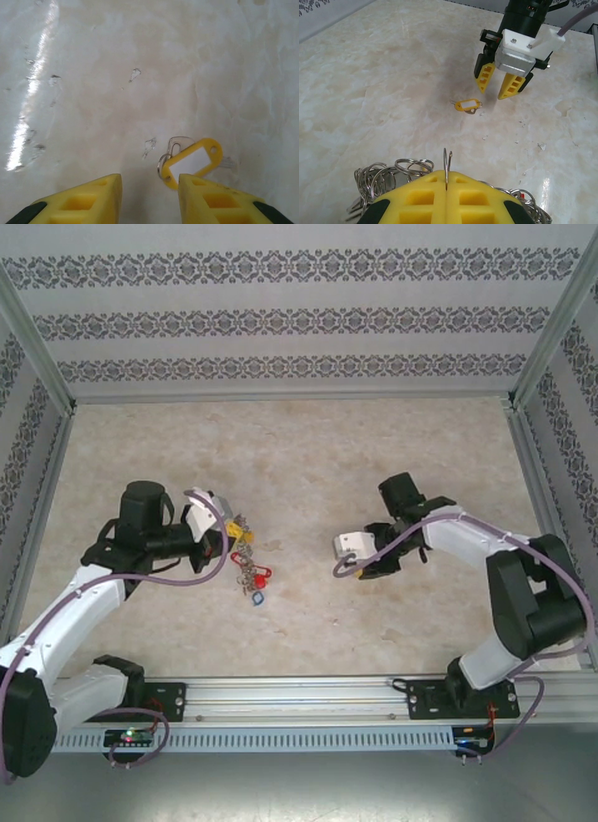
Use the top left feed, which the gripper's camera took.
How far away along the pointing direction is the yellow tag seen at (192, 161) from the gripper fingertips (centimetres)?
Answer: about 3.5 centimeters
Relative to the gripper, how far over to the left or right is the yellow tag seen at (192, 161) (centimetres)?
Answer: right by 3.0 centimeters
